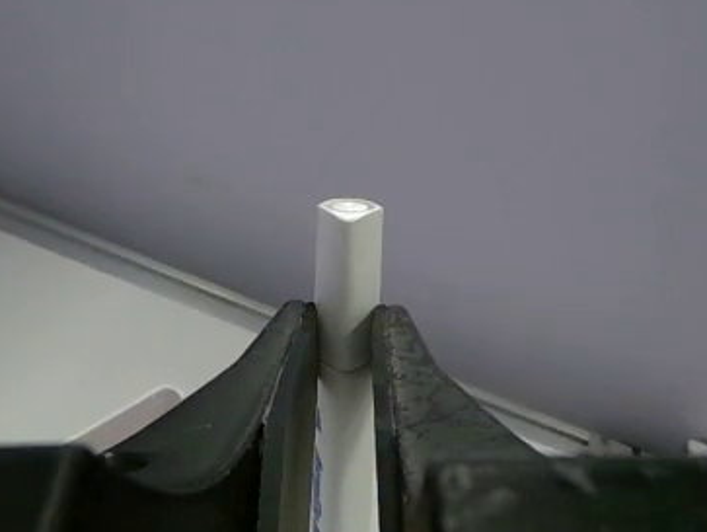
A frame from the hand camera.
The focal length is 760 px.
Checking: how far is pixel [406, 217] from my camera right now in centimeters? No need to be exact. 60 centimetres
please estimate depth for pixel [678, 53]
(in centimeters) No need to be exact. 48 centimetres
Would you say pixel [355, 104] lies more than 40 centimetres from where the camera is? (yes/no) yes
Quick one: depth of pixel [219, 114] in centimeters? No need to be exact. 59 centimetres
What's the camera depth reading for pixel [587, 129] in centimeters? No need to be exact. 53 centimetres
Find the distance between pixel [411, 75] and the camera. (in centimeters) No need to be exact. 54 centimetres
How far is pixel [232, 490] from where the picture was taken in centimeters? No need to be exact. 6 centimetres
